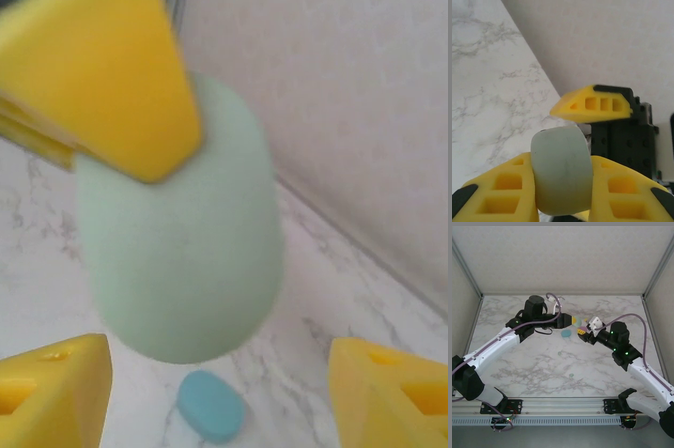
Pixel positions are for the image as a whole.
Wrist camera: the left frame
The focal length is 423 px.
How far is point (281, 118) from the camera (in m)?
0.695
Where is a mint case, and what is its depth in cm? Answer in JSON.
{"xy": [186, 266], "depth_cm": 7.8}
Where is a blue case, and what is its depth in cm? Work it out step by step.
Pixel: (211, 406)
Edge pixels: (191, 426), (230, 386)
Span in the image = √((230 - 191)² + (426 - 386)²) = 56 px
Real span ≈ 4.5 cm
Distance = focal length · real span / span in the image = 423 · 4.5 / 56 = 34.0 cm
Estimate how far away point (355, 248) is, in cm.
59.6
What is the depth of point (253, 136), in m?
0.085
